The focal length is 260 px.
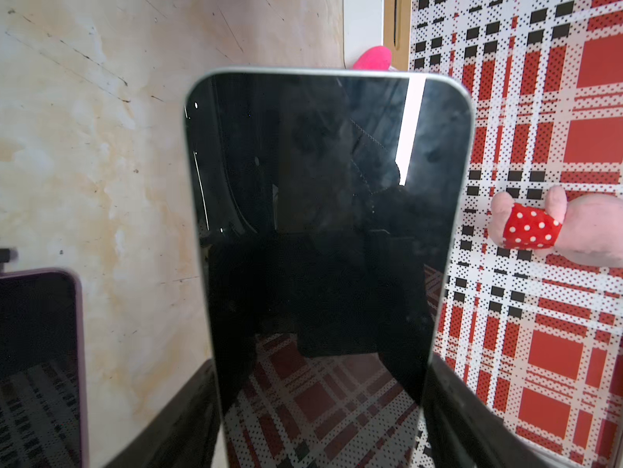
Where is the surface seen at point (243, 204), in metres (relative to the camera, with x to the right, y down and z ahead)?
(-0.019, -0.008, 0.072)

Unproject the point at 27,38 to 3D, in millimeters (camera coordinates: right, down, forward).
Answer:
(-154, -98, 144)

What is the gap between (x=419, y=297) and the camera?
8.0 cm

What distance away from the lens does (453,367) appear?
0.592 m

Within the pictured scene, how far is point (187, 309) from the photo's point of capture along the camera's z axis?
243mm

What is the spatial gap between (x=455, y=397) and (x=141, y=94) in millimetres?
243

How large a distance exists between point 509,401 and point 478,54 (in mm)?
656

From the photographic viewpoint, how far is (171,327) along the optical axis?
234mm

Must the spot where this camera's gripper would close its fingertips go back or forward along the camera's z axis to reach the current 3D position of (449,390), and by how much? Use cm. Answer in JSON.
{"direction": "back", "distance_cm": 2.1}

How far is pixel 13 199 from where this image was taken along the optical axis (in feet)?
0.488

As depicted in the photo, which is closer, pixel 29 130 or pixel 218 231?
pixel 218 231

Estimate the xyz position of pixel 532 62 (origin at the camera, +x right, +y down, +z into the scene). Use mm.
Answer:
(398, -288, 456)

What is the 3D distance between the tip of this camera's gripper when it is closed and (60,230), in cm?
18.1

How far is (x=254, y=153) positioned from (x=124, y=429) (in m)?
0.257

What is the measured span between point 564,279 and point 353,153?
60.4cm

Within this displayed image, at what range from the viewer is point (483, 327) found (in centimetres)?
55.0

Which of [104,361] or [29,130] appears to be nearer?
[29,130]

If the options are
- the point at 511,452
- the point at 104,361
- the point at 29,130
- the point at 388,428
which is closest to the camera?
the point at 511,452

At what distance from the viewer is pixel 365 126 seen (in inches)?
2.64

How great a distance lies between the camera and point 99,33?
0.167m

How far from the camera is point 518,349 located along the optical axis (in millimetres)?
514

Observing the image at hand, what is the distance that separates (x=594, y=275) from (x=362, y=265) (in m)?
0.596

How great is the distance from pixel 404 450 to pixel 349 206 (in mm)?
85

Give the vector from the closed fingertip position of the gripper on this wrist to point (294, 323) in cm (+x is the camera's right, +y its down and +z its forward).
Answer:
(-0.8, -2.3, -1.3)

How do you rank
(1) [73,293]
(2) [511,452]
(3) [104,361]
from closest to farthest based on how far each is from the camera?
(2) [511,452] → (1) [73,293] → (3) [104,361]

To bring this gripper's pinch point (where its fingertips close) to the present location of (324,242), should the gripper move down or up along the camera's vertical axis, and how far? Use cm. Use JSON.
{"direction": "up", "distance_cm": 4.7}
